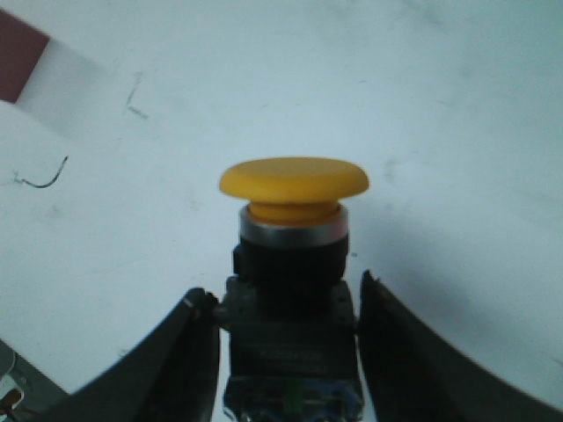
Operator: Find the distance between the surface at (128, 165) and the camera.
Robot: 31.1 centimeters from the camera.
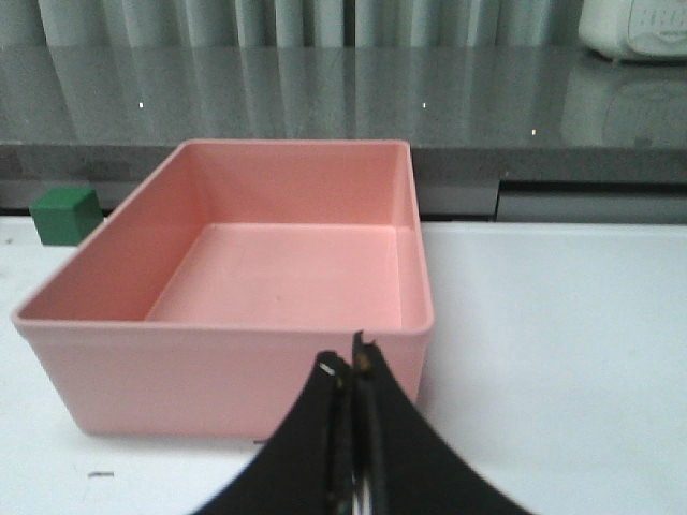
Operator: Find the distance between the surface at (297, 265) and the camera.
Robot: 52.7 centimeters from the camera.
